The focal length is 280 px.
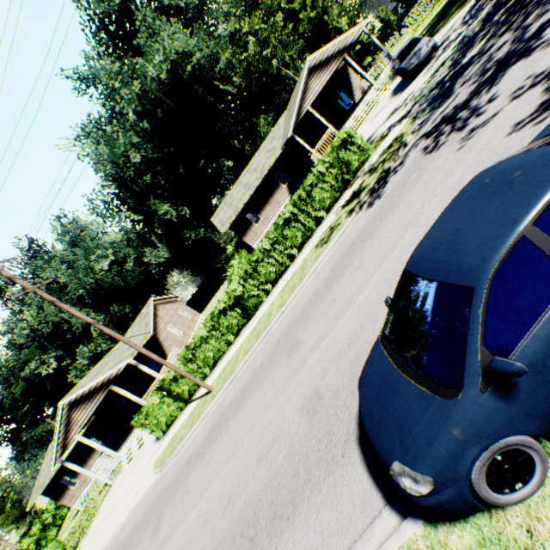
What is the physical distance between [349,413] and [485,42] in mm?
14208

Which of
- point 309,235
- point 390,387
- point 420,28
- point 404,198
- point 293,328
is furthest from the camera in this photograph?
point 420,28

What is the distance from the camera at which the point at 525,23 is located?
8.56 m

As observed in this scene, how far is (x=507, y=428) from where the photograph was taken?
2.36 meters

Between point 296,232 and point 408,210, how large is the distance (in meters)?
7.72

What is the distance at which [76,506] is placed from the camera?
2775 cm

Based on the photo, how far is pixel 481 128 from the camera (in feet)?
23.4

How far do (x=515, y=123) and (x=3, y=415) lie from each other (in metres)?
88.5

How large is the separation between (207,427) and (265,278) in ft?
25.0

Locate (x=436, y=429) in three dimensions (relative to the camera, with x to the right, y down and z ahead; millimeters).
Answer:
(1500, 1436, 2561)

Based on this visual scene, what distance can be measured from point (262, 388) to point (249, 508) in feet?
10.9

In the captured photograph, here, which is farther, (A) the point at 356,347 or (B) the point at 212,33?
(B) the point at 212,33

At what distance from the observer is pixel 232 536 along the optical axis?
5895mm

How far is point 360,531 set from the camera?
3.74 meters

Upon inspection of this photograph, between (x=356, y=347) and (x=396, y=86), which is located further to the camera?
(x=396, y=86)

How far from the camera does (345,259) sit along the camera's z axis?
951cm

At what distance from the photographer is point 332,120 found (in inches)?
1116

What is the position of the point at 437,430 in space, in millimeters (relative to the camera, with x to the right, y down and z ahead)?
(1507, 1435, 2545)

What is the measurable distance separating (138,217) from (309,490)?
4547 cm

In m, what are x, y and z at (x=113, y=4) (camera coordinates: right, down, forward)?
(-21.77, -36.52, 37.16)

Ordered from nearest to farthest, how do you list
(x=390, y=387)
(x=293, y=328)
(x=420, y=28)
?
1. (x=390, y=387)
2. (x=293, y=328)
3. (x=420, y=28)

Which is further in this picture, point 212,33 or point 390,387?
point 212,33

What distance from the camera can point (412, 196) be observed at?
8.12 m
